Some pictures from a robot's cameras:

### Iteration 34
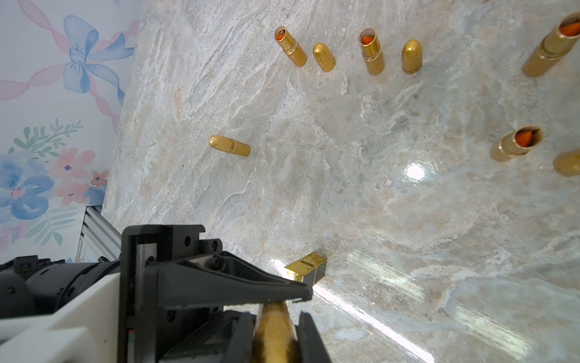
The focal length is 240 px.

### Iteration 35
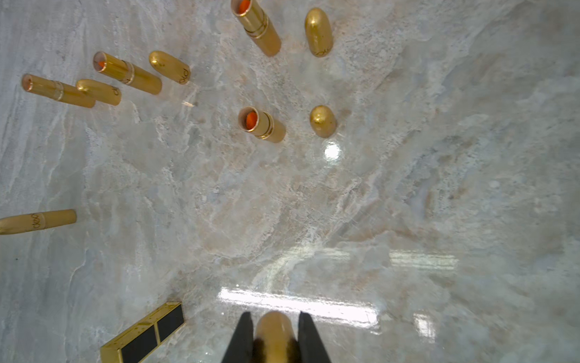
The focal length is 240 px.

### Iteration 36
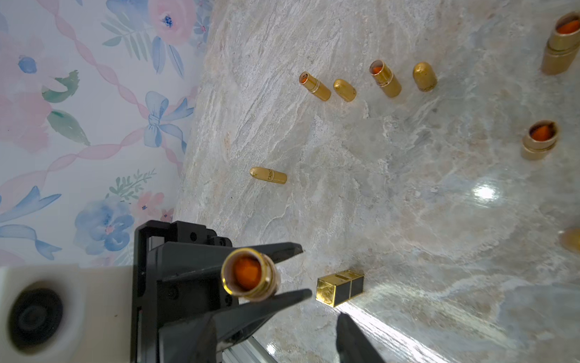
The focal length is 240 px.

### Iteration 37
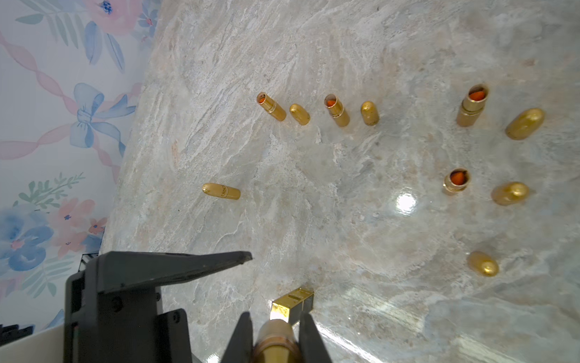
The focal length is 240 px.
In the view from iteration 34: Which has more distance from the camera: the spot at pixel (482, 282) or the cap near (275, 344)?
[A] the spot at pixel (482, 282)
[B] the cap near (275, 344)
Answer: A
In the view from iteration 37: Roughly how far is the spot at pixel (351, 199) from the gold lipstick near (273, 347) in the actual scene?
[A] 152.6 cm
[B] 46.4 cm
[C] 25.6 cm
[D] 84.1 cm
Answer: C
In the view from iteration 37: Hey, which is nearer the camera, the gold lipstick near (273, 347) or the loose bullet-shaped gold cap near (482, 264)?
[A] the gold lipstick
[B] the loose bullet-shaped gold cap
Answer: A
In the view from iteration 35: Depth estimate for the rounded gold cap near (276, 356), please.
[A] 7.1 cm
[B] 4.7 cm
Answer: A
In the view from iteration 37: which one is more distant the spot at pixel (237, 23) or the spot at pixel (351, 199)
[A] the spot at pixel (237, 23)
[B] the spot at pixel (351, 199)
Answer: A
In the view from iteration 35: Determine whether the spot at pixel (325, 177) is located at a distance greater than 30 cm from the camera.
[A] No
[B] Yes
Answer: A
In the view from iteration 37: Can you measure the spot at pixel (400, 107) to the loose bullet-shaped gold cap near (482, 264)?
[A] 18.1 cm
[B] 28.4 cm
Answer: A
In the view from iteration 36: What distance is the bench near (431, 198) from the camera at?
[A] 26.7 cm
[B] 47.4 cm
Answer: A
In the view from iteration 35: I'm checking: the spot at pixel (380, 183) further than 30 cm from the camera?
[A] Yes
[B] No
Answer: B
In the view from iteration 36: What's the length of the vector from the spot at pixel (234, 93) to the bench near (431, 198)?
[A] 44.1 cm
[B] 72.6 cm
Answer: A
